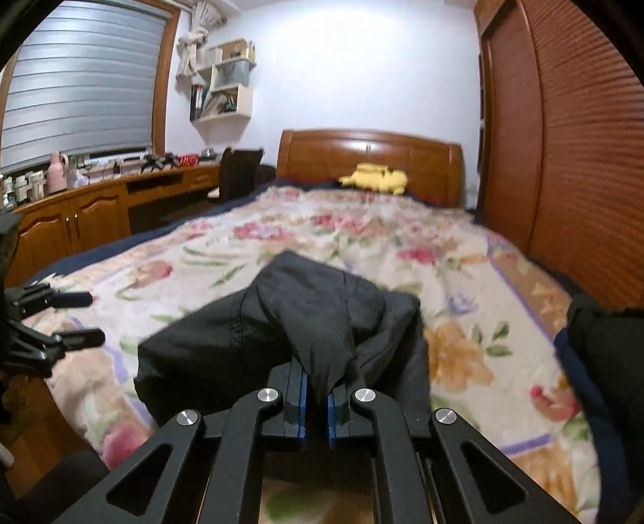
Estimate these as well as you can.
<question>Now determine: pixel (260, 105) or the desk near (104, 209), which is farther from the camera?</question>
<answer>pixel (260, 105)</answer>
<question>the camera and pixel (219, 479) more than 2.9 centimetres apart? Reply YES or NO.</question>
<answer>YES</answer>
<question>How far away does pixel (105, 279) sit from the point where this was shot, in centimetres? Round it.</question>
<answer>about 38 centimetres</answer>
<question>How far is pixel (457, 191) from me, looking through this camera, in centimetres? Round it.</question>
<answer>about 164 centimetres</answer>
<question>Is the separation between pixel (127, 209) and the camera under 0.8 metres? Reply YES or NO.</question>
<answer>NO</answer>
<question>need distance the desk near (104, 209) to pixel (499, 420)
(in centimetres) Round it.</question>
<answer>about 154 centimetres</answer>
